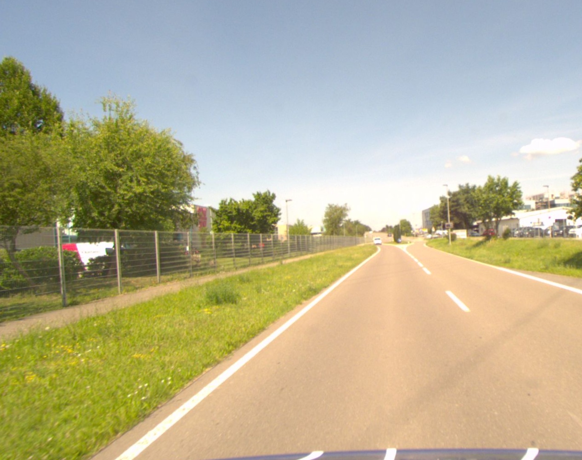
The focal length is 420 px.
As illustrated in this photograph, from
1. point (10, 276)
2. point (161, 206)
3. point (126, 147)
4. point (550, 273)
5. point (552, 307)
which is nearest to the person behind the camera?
point (552, 307)

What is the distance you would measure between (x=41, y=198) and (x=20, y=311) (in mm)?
3118

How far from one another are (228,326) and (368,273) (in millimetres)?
11418

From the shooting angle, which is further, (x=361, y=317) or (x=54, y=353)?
(x=361, y=317)

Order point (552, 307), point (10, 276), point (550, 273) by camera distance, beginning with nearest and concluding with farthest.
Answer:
point (552, 307), point (550, 273), point (10, 276)

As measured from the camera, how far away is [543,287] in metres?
11.1

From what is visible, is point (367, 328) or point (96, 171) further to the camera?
point (96, 171)

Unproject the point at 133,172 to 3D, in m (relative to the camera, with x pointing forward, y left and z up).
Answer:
(18.23, 5.72, 2.21)

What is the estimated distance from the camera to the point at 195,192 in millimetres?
28833

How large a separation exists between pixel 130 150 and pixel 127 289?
5.74 metres

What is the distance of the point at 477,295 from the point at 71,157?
14924mm

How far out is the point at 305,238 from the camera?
139ft

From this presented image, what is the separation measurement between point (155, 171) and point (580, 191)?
1695 centimetres

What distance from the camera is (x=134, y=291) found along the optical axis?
15.9 metres

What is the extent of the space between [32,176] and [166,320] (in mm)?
5833

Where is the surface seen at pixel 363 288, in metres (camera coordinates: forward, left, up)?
(13.45, -2.44, -1.91)

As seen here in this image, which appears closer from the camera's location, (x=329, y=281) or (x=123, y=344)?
(x=123, y=344)

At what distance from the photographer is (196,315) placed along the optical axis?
10290mm

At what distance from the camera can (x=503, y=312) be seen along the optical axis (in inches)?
313

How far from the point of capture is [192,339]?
758 centimetres

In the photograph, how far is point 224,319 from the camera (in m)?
9.25

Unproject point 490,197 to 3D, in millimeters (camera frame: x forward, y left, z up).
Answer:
(36349, -18836, 3097)

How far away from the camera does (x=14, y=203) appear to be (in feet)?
44.9
